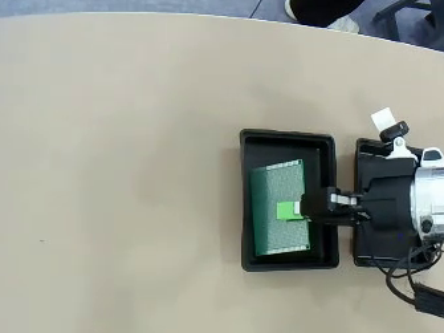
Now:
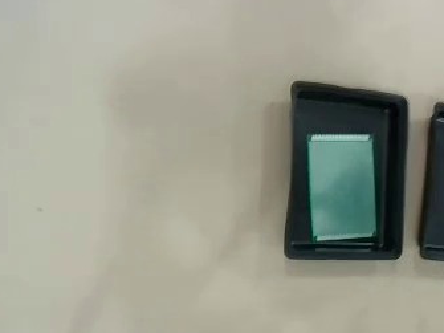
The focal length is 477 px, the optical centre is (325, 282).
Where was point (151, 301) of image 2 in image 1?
[135, 315]
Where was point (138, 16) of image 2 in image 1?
[114, 83]
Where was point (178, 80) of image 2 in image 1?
[149, 133]
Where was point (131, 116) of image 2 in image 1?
[113, 163]
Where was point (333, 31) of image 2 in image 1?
[270, 87]
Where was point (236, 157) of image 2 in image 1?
[198, 193]
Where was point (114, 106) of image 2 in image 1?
[99, 156]
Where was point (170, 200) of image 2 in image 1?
[147, 231]
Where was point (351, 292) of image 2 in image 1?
[301, 300]
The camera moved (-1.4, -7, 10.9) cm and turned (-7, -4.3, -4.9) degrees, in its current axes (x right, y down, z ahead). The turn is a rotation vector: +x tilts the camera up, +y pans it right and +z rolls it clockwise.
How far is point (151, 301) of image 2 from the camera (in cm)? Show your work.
In image 1: (135, 315)
Lens distortion: too large to triangulate
Depth ≈ 48.9 cm
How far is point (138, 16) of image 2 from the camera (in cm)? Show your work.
In image 1: (114, 83)
Lens distortion: too large to triangulate
Depth ≈ 42.8 cm
